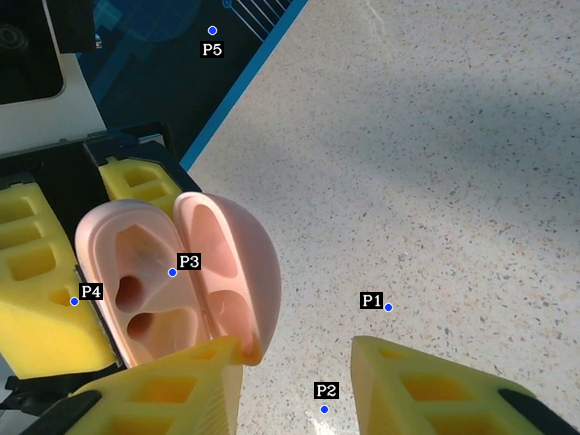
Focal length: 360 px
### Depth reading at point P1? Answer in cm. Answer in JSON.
{"result_cm": 30}

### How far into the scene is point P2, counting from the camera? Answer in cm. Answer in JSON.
{"result_cm": 30}

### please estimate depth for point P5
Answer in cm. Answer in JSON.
{"result_cm": 65}

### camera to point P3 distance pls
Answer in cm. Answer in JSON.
{"result_cm": 9}

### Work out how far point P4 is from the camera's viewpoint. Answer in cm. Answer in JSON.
{"result_cm": 9}

